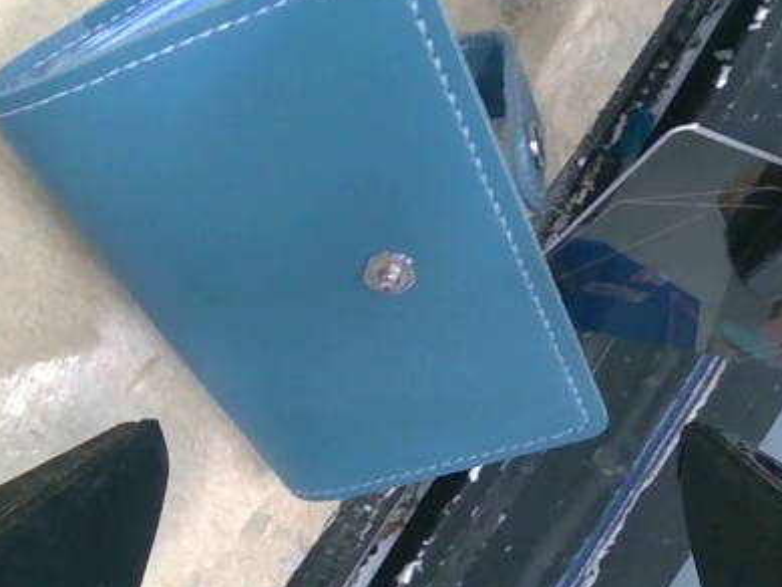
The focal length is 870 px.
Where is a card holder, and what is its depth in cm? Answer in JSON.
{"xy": [246, 121], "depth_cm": 13.1}
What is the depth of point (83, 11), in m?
0.147
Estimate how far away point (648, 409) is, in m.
0.263
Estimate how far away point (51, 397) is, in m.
0.166
